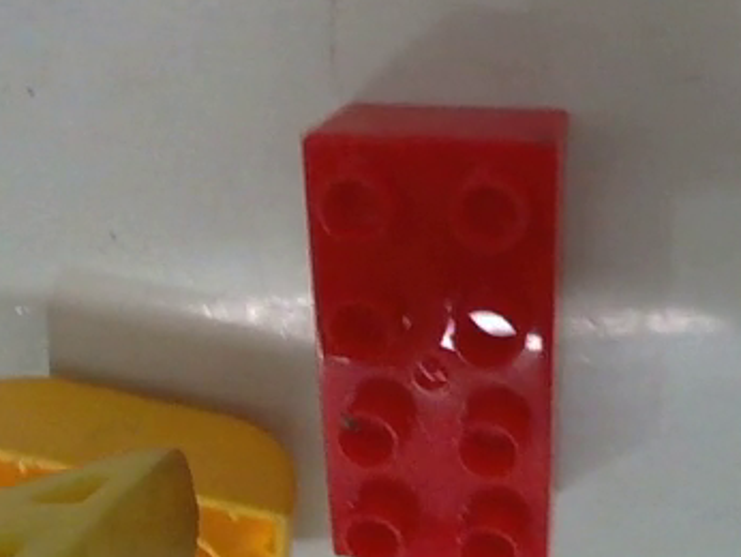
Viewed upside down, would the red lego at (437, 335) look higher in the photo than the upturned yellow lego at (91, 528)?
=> No
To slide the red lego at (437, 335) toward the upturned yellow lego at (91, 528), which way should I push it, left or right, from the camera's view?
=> Left
